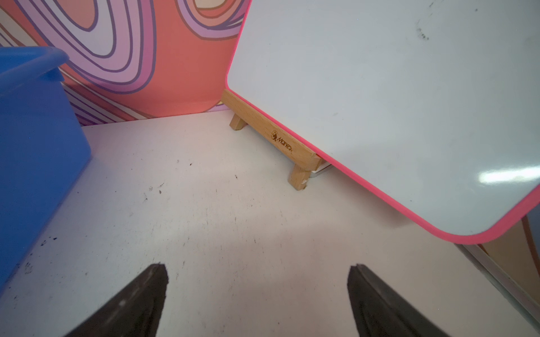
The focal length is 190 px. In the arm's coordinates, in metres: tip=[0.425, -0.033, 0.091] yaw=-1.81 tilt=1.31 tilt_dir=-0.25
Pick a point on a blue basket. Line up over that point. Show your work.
Blue basket: pixel (44, 144)
Where the gripper would land: (260, 320)
Gap right in the image ≈ -0.229 m
Gap up in the image ≈ 0.123 m
Image right, in the arm's axes = (cos(yaw), sin(yaw)) = (cos(-1.81), sin(-1.81)) = (-0.237, -0.972)
Image up, in the arm's axes = (-sin(yaw), cos(yaw)) = (0.972, -0.237)
Move = gap right × image right + gap up × image up = -0.229 × (-0.237, -0.972) + 0.123 × (0.972, -0.237) = (0.174, 0.193) m
Goal = tip + move = (0.425, -0.033) + (0.174, 0.193) = (0.599, 0.160) m
Length of the move = √(0.174² + 0.193²) = 0.260 m
Already lined up (within 0.02 m)? 0.260 ≥ 0.02, so no
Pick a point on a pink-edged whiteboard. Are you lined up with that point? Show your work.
Pink-edged whiteboard: pixel (402, 86)
Where the gripper would land: (260, 320)
Gap right in the image ≈ 0.117 m
Gap up in the image ≈ 0.125 m
Image right, in the arm's axes = (cos(yaw), sin(yaw)) = (cos(-1.81), sin(-1.81)) = (-0.237, -0.972)
Image up, in the arm's axes = (-sin(yaw), cos(yaw)) = (0.972, -0.237)
Move = gap right × image right + gap up × image up = 0.117 × (-0.237, -0.972) + 0.125 × (0.972, -0.237) = (0.094, -0.143) m
Goal = tip + move = (0.425, -0.033) + (0.094, -0.143) = (0.519, -0.176) m
Length of the move = √(0.094² + (-0.143)²) = 0.171 m
Lined up (within 0.02 m)? 0.171 ≥ 0.02, so no
